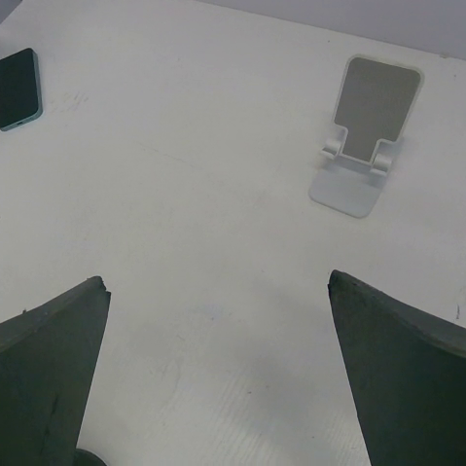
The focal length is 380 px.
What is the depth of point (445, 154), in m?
0.396
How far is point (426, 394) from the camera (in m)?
0.079
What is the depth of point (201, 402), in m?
0.350
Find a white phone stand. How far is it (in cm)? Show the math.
Location: (379, 91)
Endpoints: (334, 208), (388, 63)
Size in pixels = sqrt((388 - 334)**2 + (208 - 63)**2) = 155 px
Physical size ~ 14.3 cm
Depth = focal length * physical size / size in pixels = 380 * 14.3 / 155 = 35.1 cm
